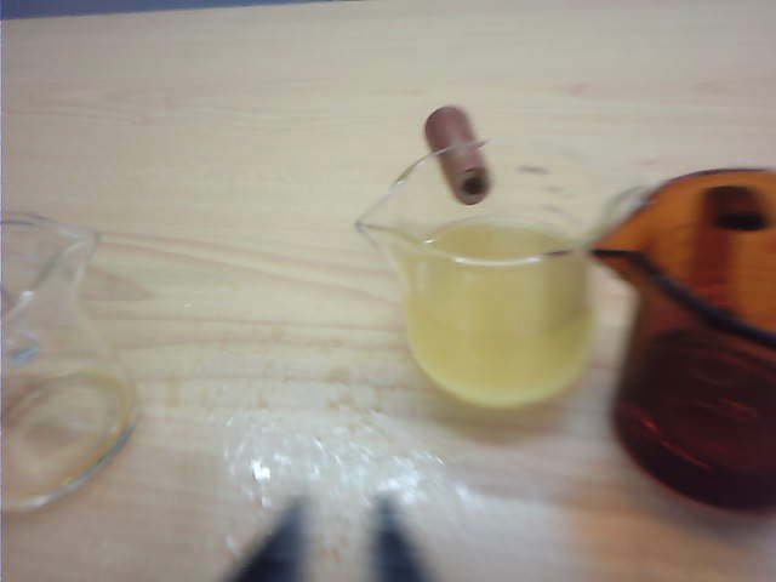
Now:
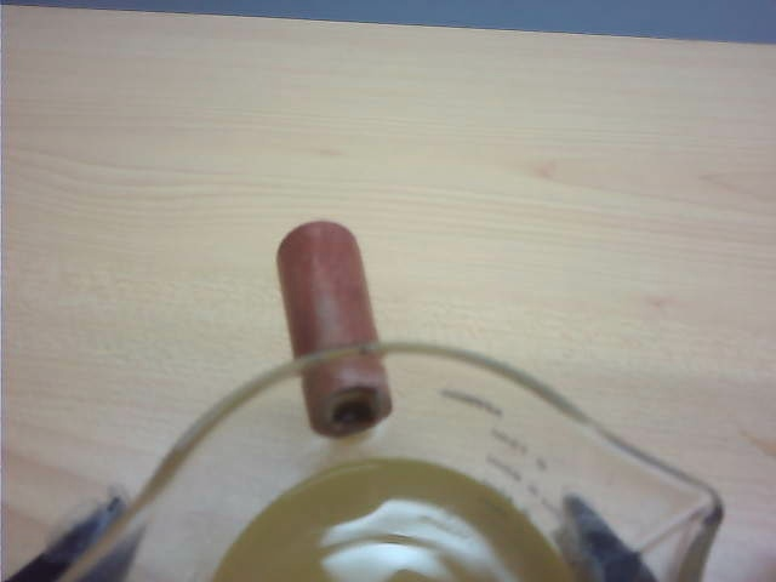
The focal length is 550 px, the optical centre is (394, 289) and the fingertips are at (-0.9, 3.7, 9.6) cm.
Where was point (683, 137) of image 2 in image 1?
[689, 58]
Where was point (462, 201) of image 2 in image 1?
[514, 115]
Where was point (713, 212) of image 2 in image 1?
[701, 107]
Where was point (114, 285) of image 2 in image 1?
[290, 177]
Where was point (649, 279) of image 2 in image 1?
[644, 150]
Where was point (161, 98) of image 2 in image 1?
[288, 67]
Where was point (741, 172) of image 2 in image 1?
[730, 79]
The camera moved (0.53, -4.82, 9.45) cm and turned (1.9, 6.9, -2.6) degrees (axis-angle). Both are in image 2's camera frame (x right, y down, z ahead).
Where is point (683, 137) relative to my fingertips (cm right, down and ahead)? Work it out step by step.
Match in image 1: (689, 58)
Lens distortion: small
Corrected for the turn = (689, 58) rotated by (-1.9, -6.9, 2.6) degrees = (614, 102)
Shift in x = 614 - 683 = -69 px
Pixels from centre = 614 - 394 = 220 px
Depth = (focal length * move right - pixels from centre * move ahead) / shift = (550 * 0.53 - 220 * 9.45) / (-69) = (291.5 - 2079) / (-69) = -1787.5 / (-69) = 25.9 cm
Right of the camera = (x - centre x) * depth / focal length = (683 - 394) * 25.9 / 550 = 13.6 cm
Down from the camera = (y - centre y) * depth / focal length = (137 - 289) * 25.9 / 550 = -7.2 cm
From the fingertips = (right, down, depth) - fingertips = (13.6, -7.2, 25.9) - (-0.9, 3.7, 9.6) = (14.5, -10.9, 16.3) cm
Between the fingers? no
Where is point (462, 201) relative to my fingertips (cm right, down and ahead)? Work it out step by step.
Match in image 1: (514, 115)
Lens distortion: small
Corrected for the turn = (514, 115) rotated by (-1.9, -6.9, 2.6) degrees = (452, 142)
Shift in y = 142 - 201 = -59 px
Pixels from centre = 142 - 289 = -147 px
Depth = (focal length * move down - pixels from centre * move ahead) / shift = (550 * (-4.82) - (-147) * 9.45) / (-59) = (-2651 - (-1389.15)) / (-59) = -1261.85 / (-59) = 21.4 cm
Right of the camera = (x - centre x) * depth / focal length = (462 - 394) * 21.4 / 550 = 2.6 cm
Down from the camera = (y - centre y) * depth / focal length = (201 - 289) * 21.4 / 550 = -3.4 cm
From the fingertips = (right, down, depth) - fingertips = (2.6, -3.4, 21.4) - (-0.9, 3.7, 9.6) = (3.5, -7.1, 11.8) cm
Between the fingers? no
